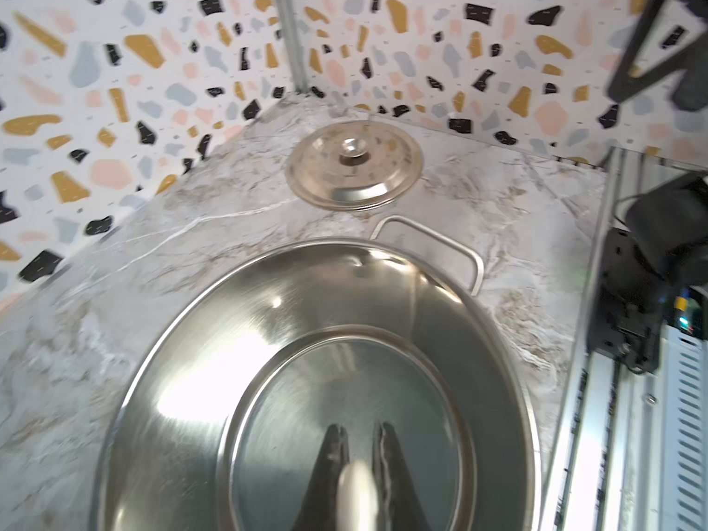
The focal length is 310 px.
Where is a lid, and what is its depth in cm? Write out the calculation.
Pixel: (356, 163)
Opposite edges: (287, 165), (421, 165)
Size in the image = 421 - 287 = 134 px
Real size ≈ 25.3 cm
Distance from the camera = focal length · real size / size in the image = 310 · 25.3 / 134 = 58.5 cm
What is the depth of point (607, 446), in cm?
31.5
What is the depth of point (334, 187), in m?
0.545
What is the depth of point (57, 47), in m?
0.433
